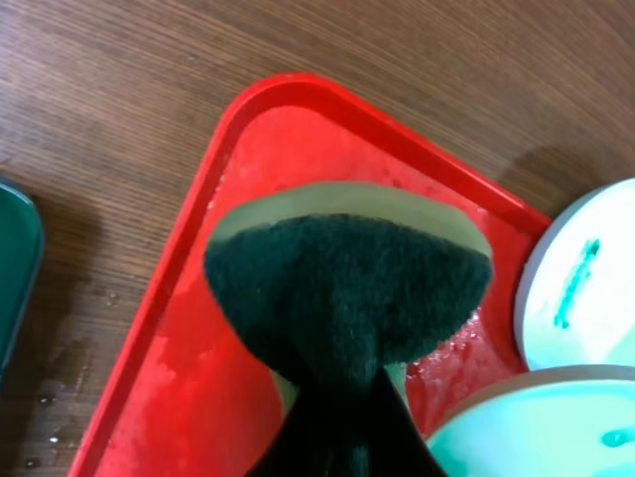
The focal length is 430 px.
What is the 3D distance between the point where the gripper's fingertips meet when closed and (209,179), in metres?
0.155

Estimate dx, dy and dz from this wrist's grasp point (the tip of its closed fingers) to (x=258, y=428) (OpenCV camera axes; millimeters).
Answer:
(-42, 81, 167)

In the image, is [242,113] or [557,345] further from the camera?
[557,345]

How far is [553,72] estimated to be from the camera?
0.307 metres

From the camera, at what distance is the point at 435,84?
10.76 inches

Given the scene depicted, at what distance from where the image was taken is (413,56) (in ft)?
0.868

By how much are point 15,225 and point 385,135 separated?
0.630 ft

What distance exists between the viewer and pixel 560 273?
317 millimetres

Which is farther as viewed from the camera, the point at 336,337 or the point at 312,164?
the point at 312,164

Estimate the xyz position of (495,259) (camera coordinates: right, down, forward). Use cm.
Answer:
(13.2, 1.5, 30.9)

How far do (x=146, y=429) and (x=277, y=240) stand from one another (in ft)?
0.658

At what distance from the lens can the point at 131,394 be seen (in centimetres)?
23.4

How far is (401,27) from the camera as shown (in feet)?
0.849

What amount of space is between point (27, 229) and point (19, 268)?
0.059ft

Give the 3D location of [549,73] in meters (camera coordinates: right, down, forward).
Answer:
(0.173, -0.123, 0.306)

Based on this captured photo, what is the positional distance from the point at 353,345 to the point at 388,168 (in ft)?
0.637

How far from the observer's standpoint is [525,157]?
1.014ft

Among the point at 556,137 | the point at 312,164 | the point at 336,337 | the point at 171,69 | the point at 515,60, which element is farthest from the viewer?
the point at 556,137

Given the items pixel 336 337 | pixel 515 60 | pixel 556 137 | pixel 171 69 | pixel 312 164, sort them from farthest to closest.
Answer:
pixel 556 137, pixel 515 60, pixel 312 164, pixel 171 69, pixel 336 337

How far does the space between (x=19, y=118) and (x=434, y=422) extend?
1.022ft

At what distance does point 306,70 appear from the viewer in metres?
0.242

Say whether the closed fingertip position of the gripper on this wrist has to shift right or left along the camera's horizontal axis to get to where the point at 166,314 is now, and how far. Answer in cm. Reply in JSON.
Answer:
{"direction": "left", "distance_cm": 8.6}

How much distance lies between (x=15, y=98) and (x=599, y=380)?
0.282 metres

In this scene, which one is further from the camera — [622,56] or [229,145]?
[622,56]

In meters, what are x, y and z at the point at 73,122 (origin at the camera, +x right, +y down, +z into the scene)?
(-0.113, -0.054, 0.208)

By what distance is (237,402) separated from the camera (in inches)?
10.04

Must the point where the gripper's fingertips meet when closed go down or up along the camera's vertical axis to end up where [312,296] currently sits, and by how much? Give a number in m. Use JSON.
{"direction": "up", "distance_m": 0.022}
